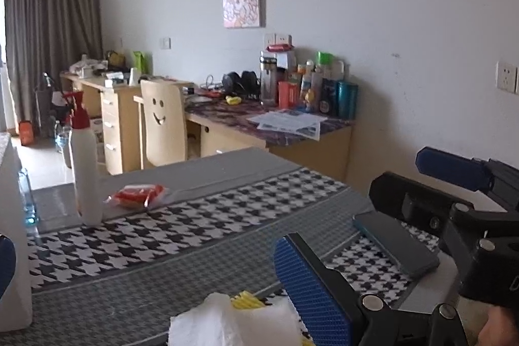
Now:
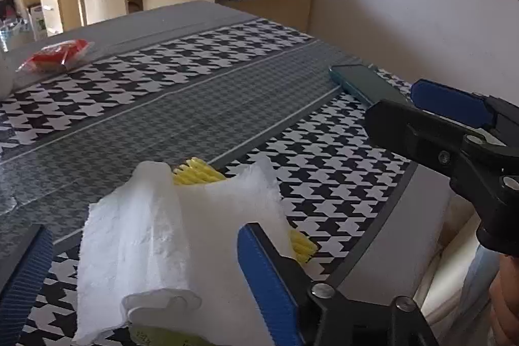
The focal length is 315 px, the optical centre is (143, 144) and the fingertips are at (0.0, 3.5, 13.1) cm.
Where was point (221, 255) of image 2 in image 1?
out of view
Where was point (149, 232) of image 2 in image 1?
[221, 334]
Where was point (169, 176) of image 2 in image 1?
[229, 303]
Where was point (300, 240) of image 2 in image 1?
[310, 345]
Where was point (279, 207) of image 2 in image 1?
[297, 325]
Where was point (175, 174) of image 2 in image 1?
[231, 302]
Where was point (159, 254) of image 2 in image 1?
[227, 345]
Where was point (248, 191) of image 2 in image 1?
[278, 314]
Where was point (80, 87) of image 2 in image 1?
[159, 227]
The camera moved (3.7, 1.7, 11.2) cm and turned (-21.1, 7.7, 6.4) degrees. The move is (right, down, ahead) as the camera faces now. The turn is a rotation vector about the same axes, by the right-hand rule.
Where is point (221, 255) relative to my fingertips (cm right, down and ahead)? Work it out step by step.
In image 1: out of view, so can't triangulate
Depth ~ 14.3 cm
Right of the camera ~ 3.8 cm
Down from the camera ~ 5.4 cm
Offset = (right, down, depth) - fingertips = (3.8, 5.4, 14.3) - (0.0, 3.5, 13.1) = (3.8, 1.9, 1.2) cm
Would the fingertips close on that exact spot? no
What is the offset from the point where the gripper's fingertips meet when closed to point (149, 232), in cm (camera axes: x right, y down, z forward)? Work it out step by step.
In image 1: (221, 334)
Lens distortion: too large to triangulate
Depth ~ 13.4 cm
Right of the camera = (x - centre x) * depth / focal length = (149 - 143) * 13.4 / 315 = 0.3 cm
Down from the camera = (y - centre y) * depth / focal length = (232 - 144) * 13.4 / 315 = 3.7 cm
Offset = (right, down, depth) - fingertips = (0.3, 3.7, 13.4) - (0.0, 3.5, 13.1) = (0.3, 0.2, 0.3) cm
Would the fingertips close on that exact spot? yes
